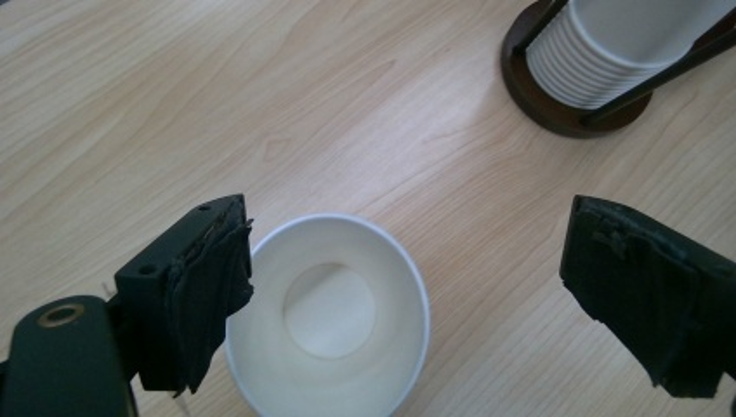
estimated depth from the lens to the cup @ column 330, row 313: 221 millimeters
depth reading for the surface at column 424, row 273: 230 millimeters
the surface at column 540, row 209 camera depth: 246 millimeters
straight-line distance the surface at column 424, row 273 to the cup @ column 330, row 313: 61 millimeters
